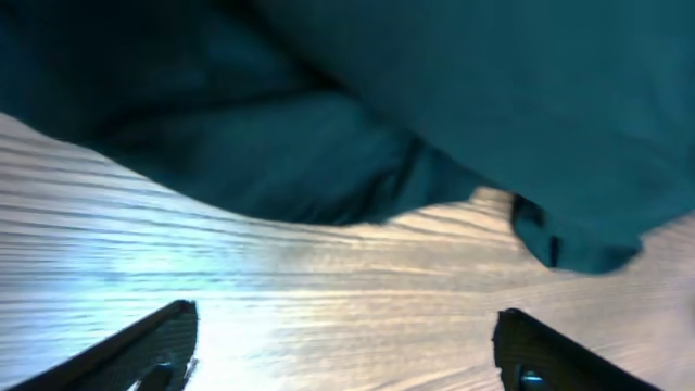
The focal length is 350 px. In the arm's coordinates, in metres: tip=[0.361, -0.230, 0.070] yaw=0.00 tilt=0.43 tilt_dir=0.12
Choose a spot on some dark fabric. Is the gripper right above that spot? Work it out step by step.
Dark fabric: at (315, 112)
Spot straight below the gripper: (279, 214)
Error right in the image ~ 0.017 m
Error up in the image ~ 0.044 m
Image right, in the arm's axes = (cos(yaw), sin(yaw)) = (cos(0.00), sin(0.00)) = (1.000, 0.000)
Image up, in the arm's axes = (-sin(yaw), cos(yaw)) = (0.000, 1.000)
Move = error right * image right + error up * image up = 0.017 * (1.000, 0.000) + 0.044 * (0.000, 1.000) = (0.017, 0.044) m
New position = tip + move = (0.361, -0.230) + (0.017, 0.044) = (0.378, -0.186) m
Length of the move = sqrt(0.017**2 + 0.044**2) = 0.047 m
Lined up (within 0.02 m)? 0.047 >= 0.02, so no
